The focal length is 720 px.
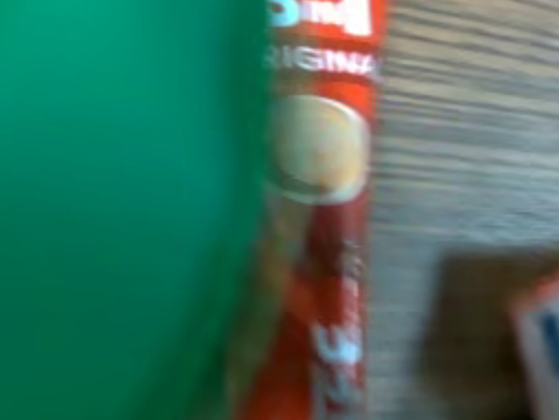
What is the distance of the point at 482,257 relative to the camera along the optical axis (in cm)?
14.4

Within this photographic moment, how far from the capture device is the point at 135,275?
0.393ft

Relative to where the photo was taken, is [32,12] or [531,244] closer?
[32,12]

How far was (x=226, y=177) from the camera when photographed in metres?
0.124

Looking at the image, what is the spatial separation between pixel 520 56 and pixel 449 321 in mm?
57

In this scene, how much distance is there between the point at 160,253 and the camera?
12.1 centimetres

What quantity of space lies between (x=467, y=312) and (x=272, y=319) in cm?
4.7

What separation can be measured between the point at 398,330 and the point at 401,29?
5.8 cm

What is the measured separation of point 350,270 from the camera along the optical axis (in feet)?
0.380

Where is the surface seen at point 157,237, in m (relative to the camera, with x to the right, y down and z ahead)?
(-0.020, 0.005, 0.121)

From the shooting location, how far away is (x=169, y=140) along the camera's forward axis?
0.121 meters

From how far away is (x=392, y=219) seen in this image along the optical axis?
13.7cm

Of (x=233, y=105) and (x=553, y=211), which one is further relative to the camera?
(x=553, y=211)

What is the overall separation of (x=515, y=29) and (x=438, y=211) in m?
0.042

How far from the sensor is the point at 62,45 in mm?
115

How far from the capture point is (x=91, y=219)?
0.117m

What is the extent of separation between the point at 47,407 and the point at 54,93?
1.96 inches

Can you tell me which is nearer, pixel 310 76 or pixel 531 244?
pixel 310 76

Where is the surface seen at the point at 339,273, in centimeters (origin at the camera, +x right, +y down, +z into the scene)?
(1.0, 1.0, 11.5)

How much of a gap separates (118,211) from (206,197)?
0.015 m

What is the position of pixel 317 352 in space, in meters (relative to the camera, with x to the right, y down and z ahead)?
(0.006, 0.023, 0.114)
